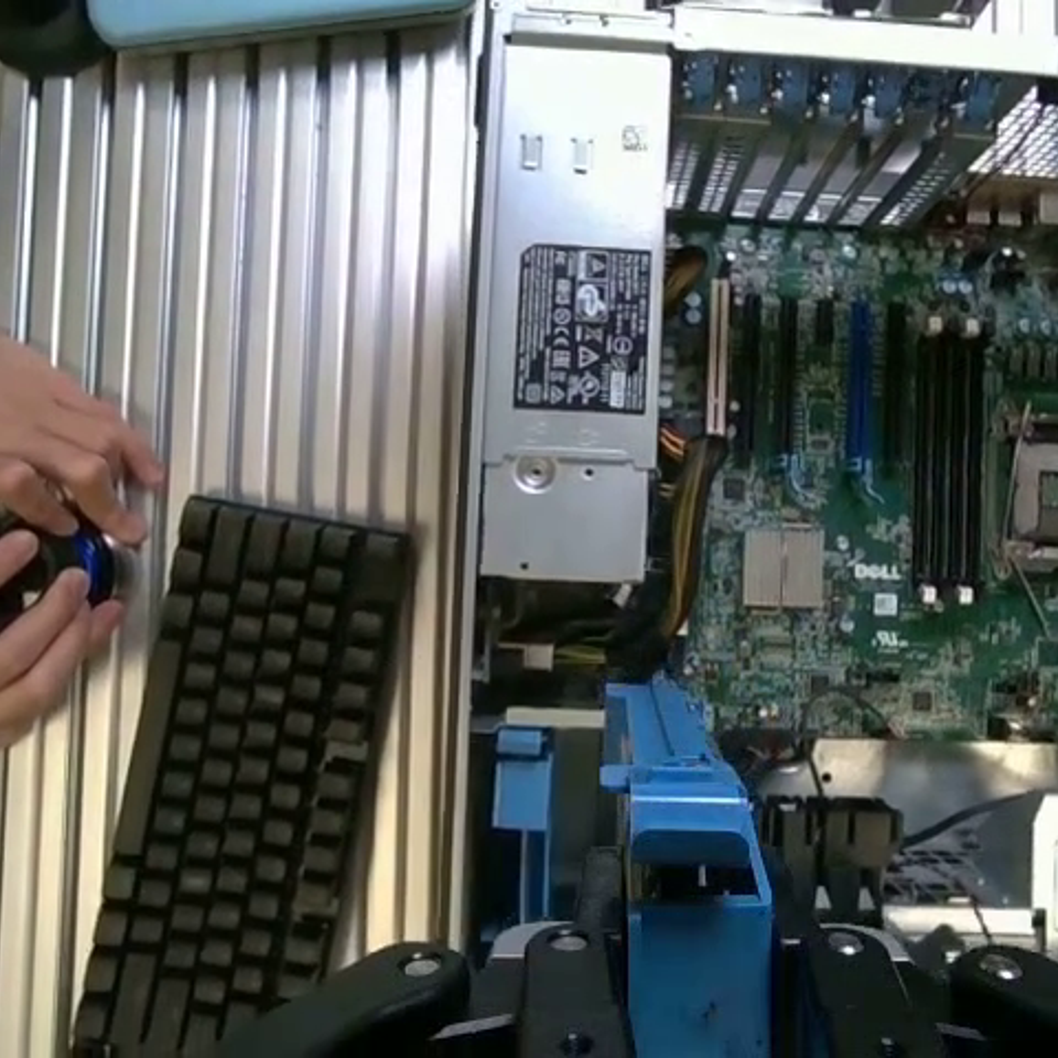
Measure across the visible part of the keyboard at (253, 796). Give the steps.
Actual span ≈ 12.1 cm
Edges: (129, 771), (359, 819)
Apparent span = √((359 - 129)² + (819 - 771)²) = 235 px
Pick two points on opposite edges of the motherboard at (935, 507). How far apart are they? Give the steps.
Actual span ≈ 28.4 cm
Edges: (927, 234), (943, 737)
Apparent span = √((943 - 927)² + (737 - 234)²) = 503 px
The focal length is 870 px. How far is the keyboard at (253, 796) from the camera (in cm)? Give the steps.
Depth = focal length · actual span / apparent span = 870 · 12.1 / 235 = 44.8 cm
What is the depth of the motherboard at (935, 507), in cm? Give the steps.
Depth = focal length · actual span / apparent span = 870 · 28.4 / 503 = 49.1 cm
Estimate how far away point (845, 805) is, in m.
0.41
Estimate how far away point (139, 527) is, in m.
0.47
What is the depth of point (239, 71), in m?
0.49
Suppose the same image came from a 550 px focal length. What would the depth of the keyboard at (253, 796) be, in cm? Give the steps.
Depth = focal length · actual span / apparent span = 550 · 12.1 / 235 = 28.3 cm
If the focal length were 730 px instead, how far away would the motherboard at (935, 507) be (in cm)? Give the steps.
Depth = focal length · actual span / apparent span = 730 · 28.4 / 503 = 41.2 cm
